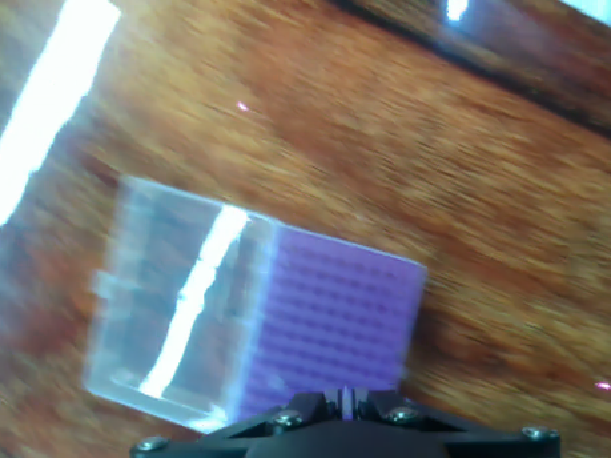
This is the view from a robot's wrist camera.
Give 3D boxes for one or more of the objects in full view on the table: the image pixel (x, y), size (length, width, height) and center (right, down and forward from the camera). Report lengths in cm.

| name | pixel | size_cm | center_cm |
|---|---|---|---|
| purple plastic box | [212, 314] | [18.2, 13.6, 4.6] | [-3.7, 6.0, 35.3] |

